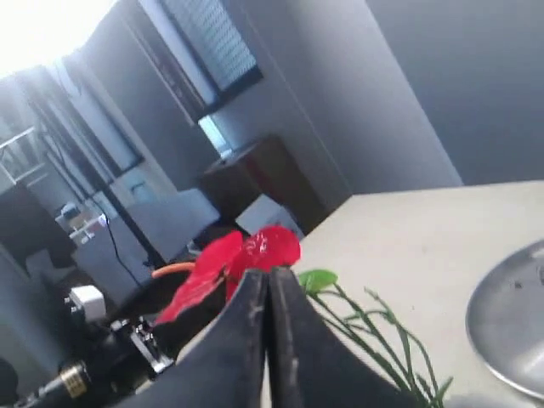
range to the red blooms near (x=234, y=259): 368 millimeters
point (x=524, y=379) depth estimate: 413 millimeters
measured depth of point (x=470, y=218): 732 millimeters
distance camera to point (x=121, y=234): 1853 millimeters
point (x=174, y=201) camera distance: 2153 millimeters
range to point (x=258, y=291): 99 millimeters
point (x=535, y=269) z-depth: 533 millimeters
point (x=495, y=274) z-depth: 549 millimeters
